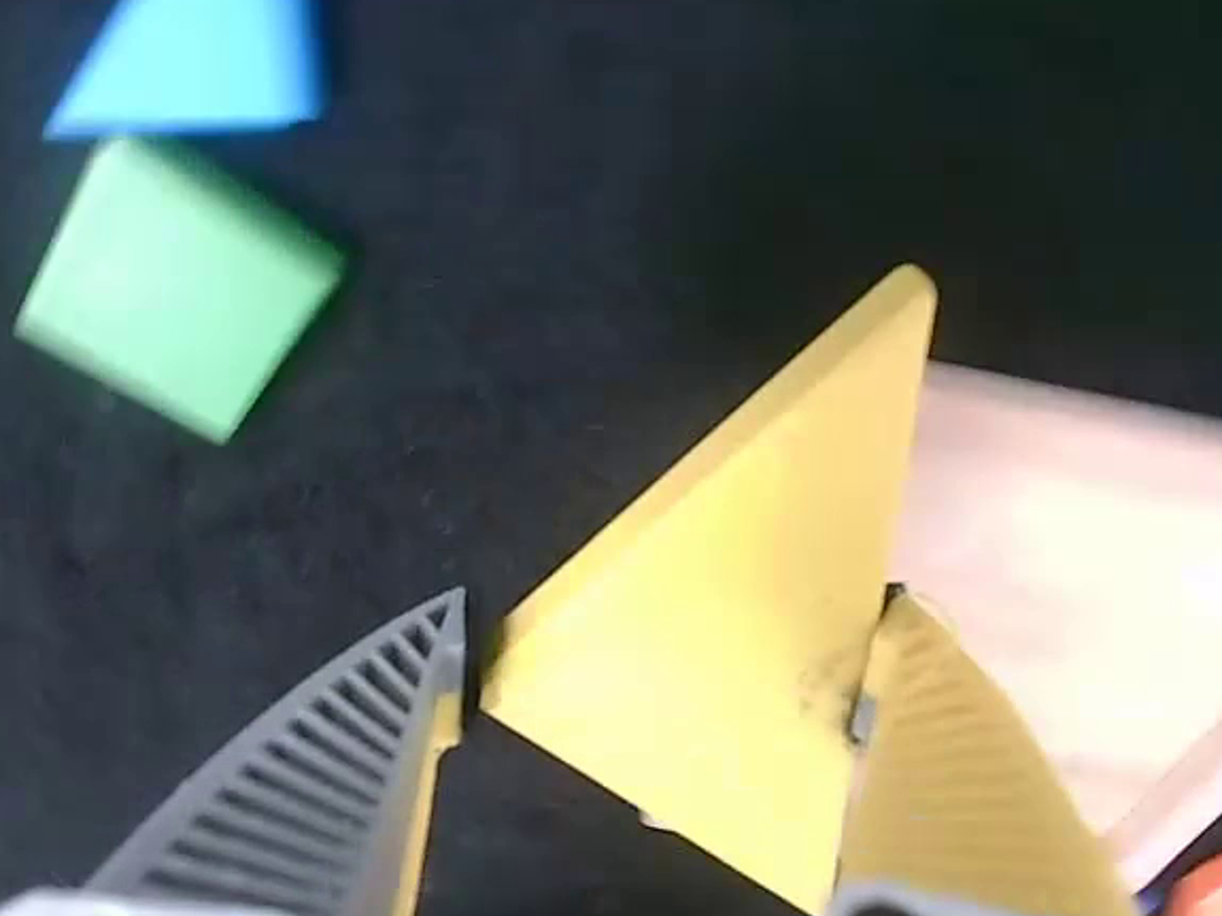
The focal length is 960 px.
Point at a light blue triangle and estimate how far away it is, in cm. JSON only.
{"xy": [198, 56], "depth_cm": 12.3}
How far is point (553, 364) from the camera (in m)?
0.150
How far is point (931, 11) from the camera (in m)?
0.119
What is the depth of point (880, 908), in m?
0.075
